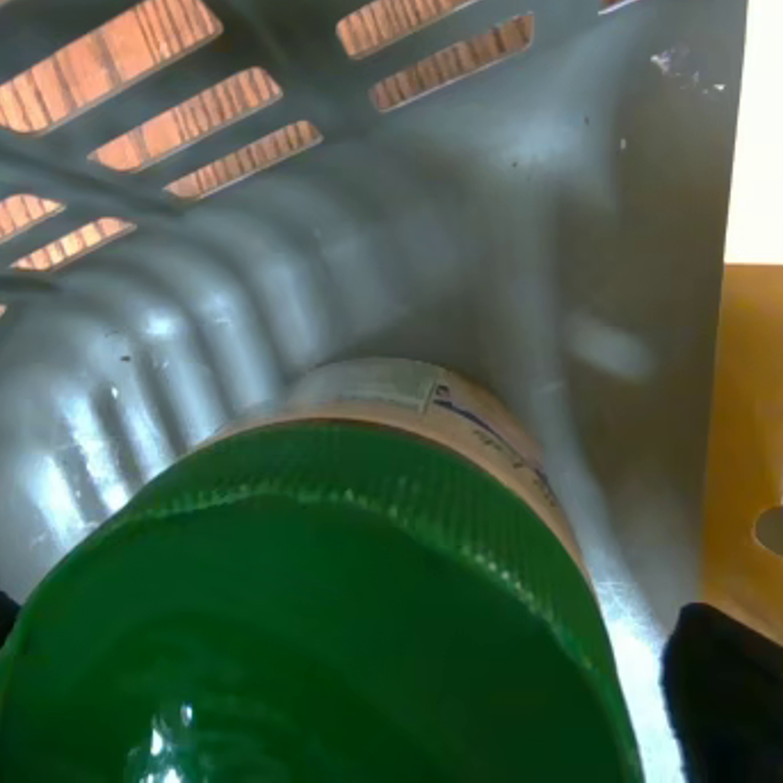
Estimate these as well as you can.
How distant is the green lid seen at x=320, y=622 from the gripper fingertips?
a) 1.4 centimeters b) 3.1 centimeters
b) 3.1 centimeters
